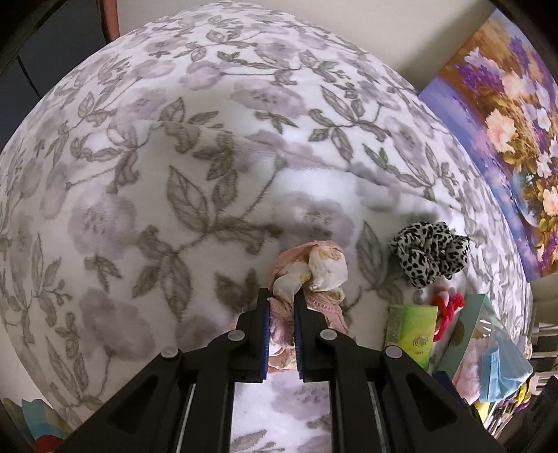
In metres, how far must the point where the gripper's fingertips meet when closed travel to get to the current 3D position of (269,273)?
0.017

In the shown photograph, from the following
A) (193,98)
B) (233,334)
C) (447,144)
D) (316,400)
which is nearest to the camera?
(233,334)

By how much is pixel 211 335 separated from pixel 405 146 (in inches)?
10.76

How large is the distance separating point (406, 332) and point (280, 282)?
0.363 ft

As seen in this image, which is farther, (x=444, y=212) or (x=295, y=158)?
(x=444, y=212)

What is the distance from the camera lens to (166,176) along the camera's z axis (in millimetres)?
141

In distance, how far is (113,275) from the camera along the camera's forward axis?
0.119 m

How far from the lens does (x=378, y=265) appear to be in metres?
0.162

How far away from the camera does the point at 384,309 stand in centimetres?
15.6

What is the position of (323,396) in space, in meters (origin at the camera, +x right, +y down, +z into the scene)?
(0.035, 0.122, 0.131)

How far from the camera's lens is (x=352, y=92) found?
209 mm

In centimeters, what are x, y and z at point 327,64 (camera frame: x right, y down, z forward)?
(6.9, -24.2, 21.6)

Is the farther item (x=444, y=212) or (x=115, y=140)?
(x=444, y=212)

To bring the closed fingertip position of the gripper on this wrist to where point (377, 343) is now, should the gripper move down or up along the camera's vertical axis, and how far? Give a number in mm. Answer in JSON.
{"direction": "down", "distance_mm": 52}

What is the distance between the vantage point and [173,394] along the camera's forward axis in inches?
1.88

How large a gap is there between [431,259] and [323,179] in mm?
118

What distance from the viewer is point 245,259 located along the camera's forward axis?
142mm

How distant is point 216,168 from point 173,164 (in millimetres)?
36

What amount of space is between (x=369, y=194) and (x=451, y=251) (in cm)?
9.1

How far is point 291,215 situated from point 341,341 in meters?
0.101

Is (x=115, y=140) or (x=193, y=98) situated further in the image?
(x=193, y=98)

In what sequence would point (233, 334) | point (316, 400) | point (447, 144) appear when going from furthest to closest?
point (447, 144) > point (316, 400) > point (233, 334)

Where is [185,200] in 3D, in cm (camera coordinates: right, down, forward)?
(-6.6, -2.8, 14.1)

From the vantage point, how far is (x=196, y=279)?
132mm

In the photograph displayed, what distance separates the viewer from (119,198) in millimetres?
130

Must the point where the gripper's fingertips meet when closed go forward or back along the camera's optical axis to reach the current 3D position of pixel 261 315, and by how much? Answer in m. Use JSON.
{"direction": "back", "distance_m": 0.041}

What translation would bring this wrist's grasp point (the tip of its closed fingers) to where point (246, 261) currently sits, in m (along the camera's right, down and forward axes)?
(-0.021, -0.020, 0.011)
